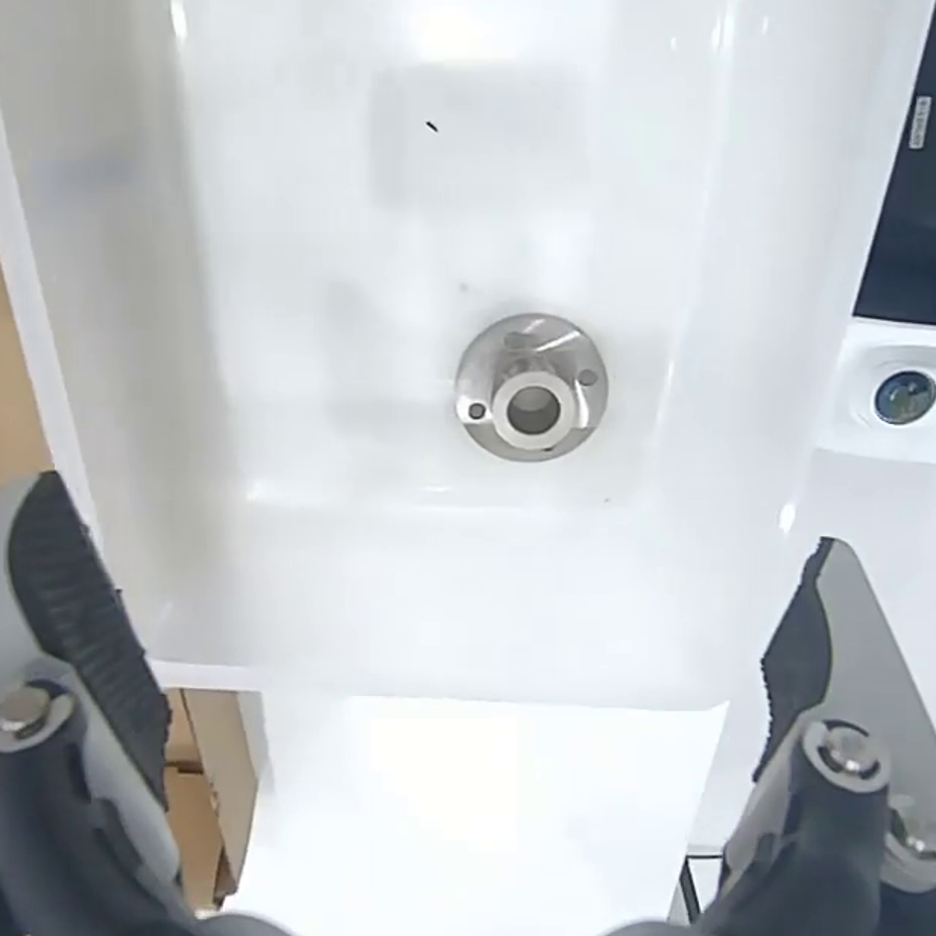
Question: How wide should I open the fingers to get around the round metal flange at (532, 385)? No need to be exact.
Answer: Roughly 55 mm.

Question: Estimate how far from the lens the round metal flange at (532, 385) is. No need to be exact.
Answer: It's 249 mm away.

